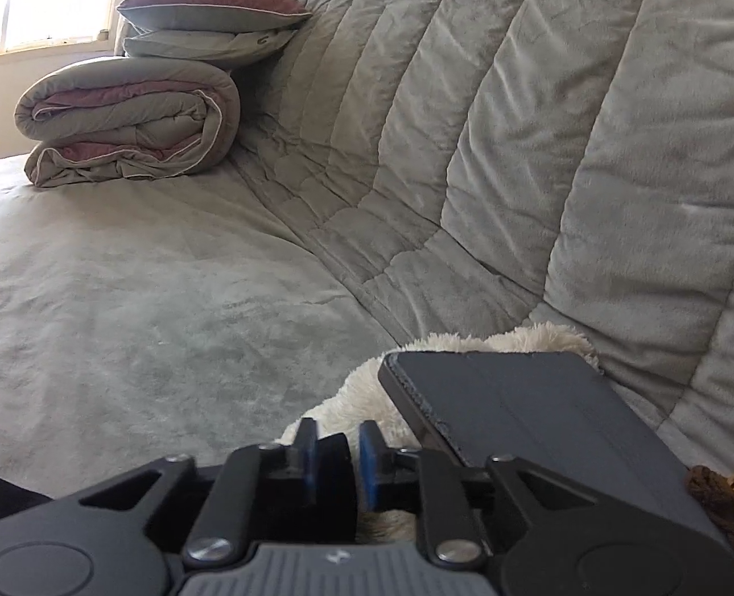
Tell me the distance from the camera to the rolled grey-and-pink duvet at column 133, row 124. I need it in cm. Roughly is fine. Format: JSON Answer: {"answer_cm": 75}
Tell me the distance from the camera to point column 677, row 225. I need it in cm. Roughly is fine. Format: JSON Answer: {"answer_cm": 21}
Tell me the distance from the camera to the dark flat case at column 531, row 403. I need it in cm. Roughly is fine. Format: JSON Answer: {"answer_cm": 18}
